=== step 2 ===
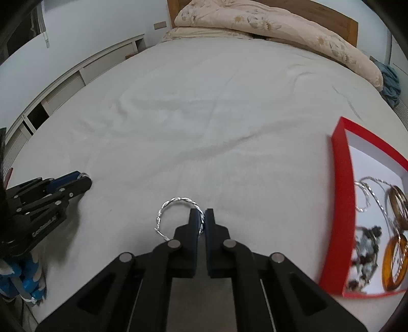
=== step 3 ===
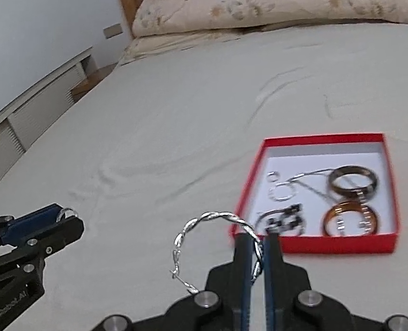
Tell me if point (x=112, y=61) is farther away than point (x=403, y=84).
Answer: yes
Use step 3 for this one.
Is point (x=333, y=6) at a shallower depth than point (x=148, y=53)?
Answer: yes
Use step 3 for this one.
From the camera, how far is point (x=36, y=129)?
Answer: 66.3 in
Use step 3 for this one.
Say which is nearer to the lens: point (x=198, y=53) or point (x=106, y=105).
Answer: point (x=106, y=105)
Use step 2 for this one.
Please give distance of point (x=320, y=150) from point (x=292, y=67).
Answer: 14.6 in
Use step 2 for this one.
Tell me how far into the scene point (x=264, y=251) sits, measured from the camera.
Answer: 4.1 in
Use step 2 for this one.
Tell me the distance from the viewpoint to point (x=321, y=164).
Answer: 5.6 in
